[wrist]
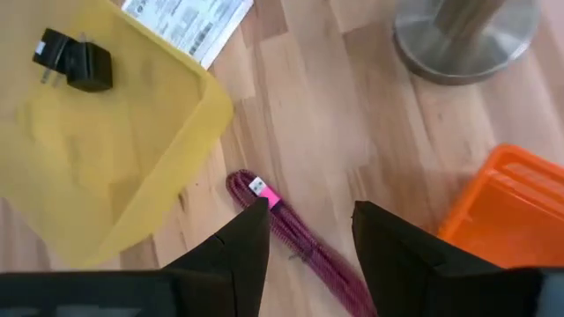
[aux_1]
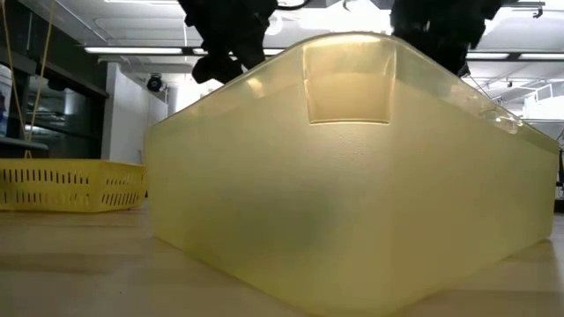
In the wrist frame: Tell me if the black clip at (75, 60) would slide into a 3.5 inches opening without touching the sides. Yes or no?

Yes.

